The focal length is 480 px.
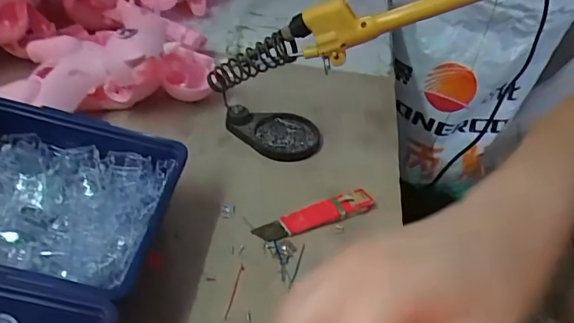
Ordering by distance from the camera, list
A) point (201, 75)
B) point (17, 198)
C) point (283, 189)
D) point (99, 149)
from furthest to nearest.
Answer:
point (201, 75) > point (283, 189) > point (99, 149) > point (17, 198)

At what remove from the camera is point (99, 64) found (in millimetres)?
427

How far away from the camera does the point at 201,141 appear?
45.8cm

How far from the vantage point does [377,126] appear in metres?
0.499

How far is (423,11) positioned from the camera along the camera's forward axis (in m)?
0.372

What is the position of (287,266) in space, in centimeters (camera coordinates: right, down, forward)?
(0.0, 7.8, 35.2)

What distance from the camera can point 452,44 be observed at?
0.759 metres

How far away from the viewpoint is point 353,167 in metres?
0.453

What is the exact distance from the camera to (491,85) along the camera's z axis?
2.583 ft

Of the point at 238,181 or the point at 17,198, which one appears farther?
the point at 238,181

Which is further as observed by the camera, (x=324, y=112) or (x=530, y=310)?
(x=324, y=112)

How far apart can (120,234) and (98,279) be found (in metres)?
0.032

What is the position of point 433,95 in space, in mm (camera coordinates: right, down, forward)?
(247, -112, 800)

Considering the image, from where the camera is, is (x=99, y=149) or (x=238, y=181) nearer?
(x=99, y=149)

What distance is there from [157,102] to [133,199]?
6.95 inches

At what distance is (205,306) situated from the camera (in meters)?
0.325

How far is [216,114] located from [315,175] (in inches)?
4.88

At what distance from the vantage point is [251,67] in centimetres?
42.1

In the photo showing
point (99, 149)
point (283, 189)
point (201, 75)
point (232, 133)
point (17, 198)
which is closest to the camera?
point (17, 198)

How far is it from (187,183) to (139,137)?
6.9 centimetres

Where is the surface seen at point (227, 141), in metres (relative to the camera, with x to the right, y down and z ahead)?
(-0.057, -0.019, 0.459)

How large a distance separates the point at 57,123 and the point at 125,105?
11.4 cm

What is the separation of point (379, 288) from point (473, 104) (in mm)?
701
